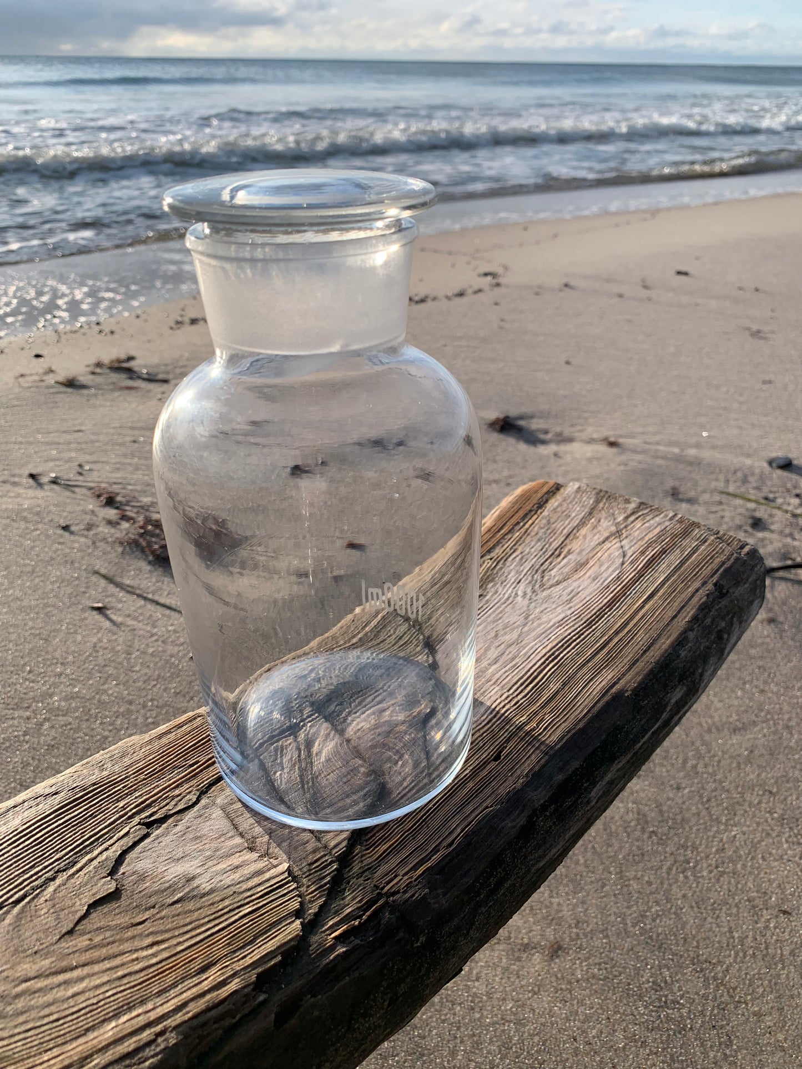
Prompt: Determine the physical width of the clear glass apothecary jar located at <320, 501>. Use cm. Number only.
Response: 9.2

Prompt: What's the real length of the bottle mouth located at <298, 241>, longest dimension, in cm? Number only.
Response: 5.6

Prompt: Which is larger in absolute terms, the clear glass apothecary jar located at <320, 501> or the glass lid located at <298, 198>?
Response: clear glass apothecary jar

Prompt: How long does the frosted glass neck located at <304, 288> measure from end to end, in cm? Number only.
Response: 5.3

Prompt: So how far away from us is the bottle mouth located at <298, 241> in this picture, in cm? Number only.
Response: 26.3

